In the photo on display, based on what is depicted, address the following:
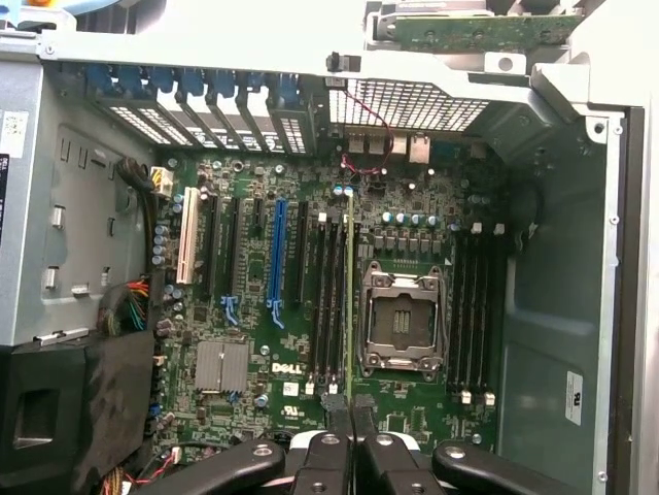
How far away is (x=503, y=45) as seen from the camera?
0.356 metres

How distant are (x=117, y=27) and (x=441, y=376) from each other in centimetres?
45.6

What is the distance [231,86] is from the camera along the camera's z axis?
259 mm

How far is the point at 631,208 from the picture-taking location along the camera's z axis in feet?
0.721

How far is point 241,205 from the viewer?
14.45 inches

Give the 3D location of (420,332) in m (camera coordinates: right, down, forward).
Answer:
(0.082, 0.072, 0.362)

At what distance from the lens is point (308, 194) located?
373mm

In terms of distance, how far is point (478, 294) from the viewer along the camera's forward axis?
0.363 meters

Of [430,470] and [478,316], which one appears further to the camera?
[478,316]

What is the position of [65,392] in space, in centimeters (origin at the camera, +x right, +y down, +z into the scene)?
(-15.9, 8.5, 24.3)

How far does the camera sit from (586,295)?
247mm

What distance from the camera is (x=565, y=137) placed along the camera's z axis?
0.842 feet

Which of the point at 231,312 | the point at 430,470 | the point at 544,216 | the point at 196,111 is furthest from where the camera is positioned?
the point at 231,312

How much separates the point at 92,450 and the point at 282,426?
15.2 cm

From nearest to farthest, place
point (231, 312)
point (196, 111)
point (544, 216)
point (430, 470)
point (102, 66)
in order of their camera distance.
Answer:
point (430, 470)
point (102, 66)
point (196, 111)
point (544, 216)
point (231, 312)

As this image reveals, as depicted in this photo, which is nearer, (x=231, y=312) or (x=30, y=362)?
(x=30, y=362)

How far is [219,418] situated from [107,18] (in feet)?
1.300

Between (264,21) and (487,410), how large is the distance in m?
0.426

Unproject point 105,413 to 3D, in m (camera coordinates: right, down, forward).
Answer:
(-0.153, 0.110, 0.276)

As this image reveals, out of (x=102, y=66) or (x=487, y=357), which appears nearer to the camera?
(x=102, y=66)

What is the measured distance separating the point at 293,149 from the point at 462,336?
0.732 ft

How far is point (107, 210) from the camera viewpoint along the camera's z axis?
309 millimetres
